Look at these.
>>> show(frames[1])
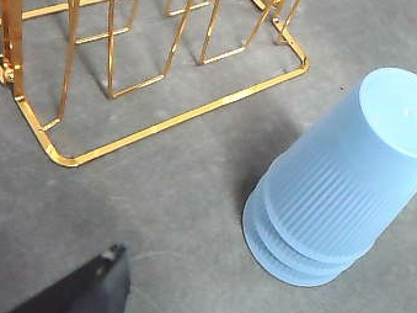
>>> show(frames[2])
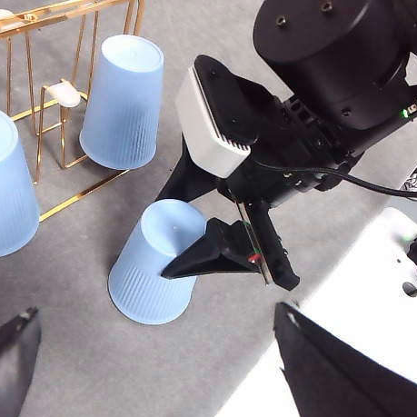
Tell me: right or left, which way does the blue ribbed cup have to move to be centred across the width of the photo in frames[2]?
right
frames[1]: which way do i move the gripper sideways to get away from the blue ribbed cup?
left
